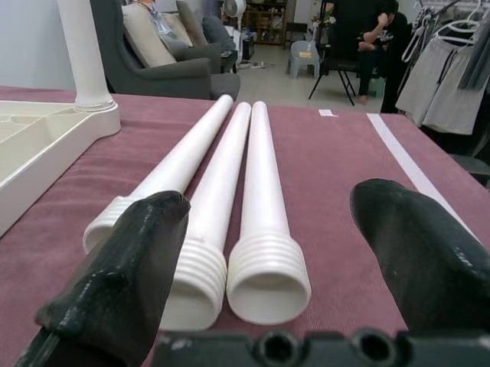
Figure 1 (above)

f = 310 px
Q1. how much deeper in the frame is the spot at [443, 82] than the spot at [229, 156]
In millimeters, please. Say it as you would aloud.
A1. one thousand seventy-seven millimetres

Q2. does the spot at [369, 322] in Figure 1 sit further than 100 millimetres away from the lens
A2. yes

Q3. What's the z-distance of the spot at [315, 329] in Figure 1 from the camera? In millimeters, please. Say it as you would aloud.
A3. one hundred seventy-eight millimetres

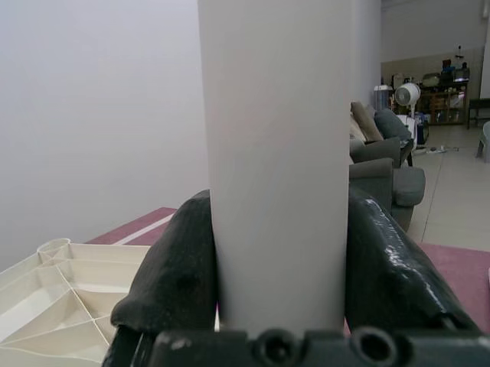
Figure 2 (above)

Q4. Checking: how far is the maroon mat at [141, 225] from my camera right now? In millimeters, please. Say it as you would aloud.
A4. seven hundred forty-one millimetres

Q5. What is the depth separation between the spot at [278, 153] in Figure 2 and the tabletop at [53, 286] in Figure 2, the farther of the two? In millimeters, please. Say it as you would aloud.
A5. three hundred sixty-six millimetres

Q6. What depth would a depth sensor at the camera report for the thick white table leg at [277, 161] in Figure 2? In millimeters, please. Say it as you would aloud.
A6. sixty-one millimetres

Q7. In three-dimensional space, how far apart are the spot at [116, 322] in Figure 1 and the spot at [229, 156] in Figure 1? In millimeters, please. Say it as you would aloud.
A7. two hundred forty-six millimetres

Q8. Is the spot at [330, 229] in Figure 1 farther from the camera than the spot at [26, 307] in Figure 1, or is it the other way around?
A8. the spot at [330, 229] in Figure 1

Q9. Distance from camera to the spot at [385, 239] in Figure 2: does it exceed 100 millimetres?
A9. no

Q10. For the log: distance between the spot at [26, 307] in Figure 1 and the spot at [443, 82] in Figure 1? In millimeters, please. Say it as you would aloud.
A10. one thousand six hundred forty-nine millimetres

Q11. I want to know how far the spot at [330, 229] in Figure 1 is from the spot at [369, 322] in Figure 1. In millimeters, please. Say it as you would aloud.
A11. ninety-two millimetres

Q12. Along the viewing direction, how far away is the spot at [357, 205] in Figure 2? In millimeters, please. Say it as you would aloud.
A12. seventy-two millimetres

